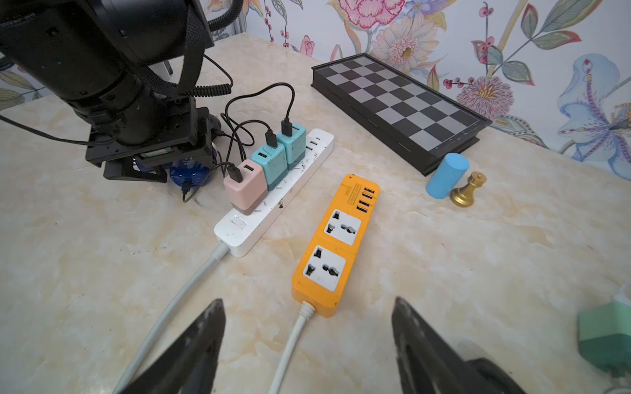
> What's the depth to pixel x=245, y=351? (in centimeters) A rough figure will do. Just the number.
20
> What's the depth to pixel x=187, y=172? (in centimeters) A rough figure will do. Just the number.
29
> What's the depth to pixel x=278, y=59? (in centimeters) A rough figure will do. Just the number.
61
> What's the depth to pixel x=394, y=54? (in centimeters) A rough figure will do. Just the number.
51
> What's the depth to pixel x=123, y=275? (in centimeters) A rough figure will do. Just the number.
24
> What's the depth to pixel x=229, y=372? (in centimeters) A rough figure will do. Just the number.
19
